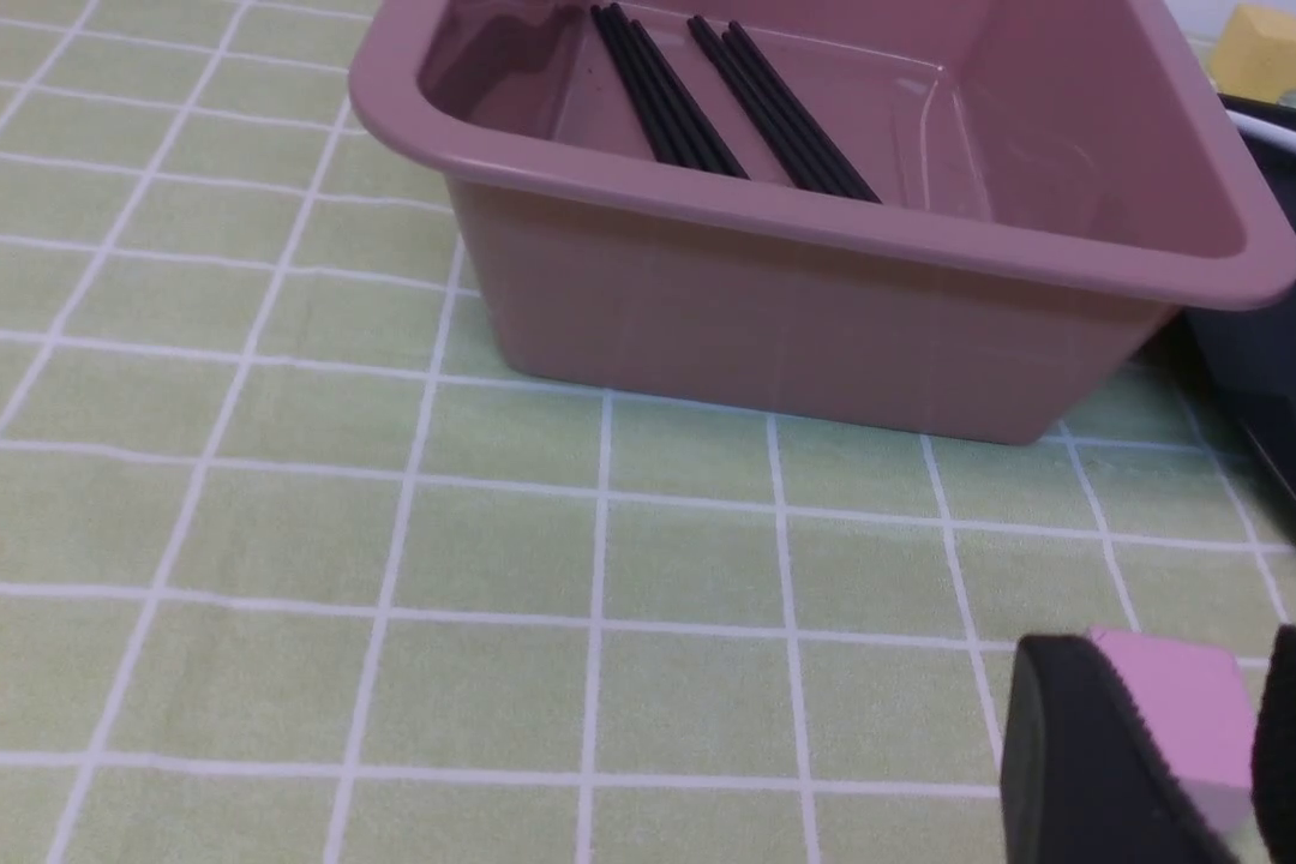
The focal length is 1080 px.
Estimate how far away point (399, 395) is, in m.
0.31
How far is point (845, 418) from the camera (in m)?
0.33
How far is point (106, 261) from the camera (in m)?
0.32
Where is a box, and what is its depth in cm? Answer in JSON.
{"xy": [828, 325], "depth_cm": 29.2}
